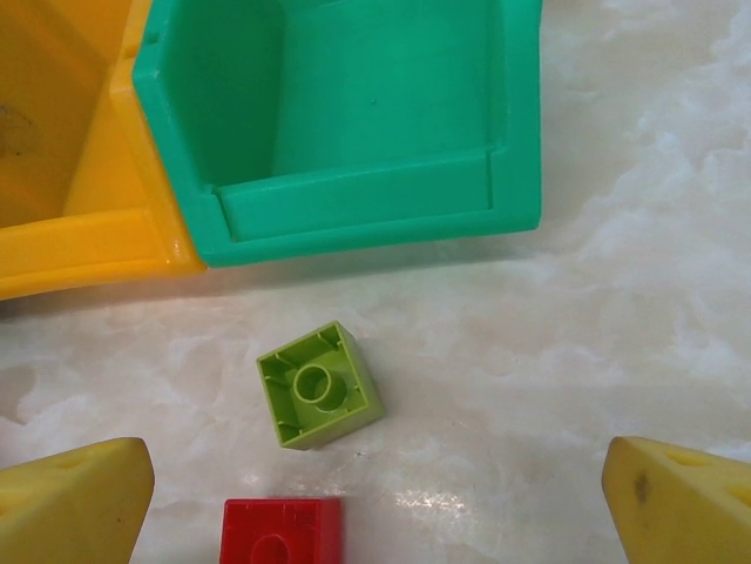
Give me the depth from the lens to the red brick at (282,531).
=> 5.4 inches
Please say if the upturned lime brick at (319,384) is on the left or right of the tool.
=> left
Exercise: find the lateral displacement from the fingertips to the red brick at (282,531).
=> left 1.1 inches
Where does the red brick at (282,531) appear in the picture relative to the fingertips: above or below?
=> below
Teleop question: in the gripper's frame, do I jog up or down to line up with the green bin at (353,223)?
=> up
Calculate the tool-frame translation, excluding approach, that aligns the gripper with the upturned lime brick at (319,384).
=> left 0.8 inches; down 1.2 inches
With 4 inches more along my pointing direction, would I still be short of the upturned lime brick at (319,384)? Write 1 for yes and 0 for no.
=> 0
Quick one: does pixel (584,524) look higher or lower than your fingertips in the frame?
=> lower
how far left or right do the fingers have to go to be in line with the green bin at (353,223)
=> left 0.3 inches
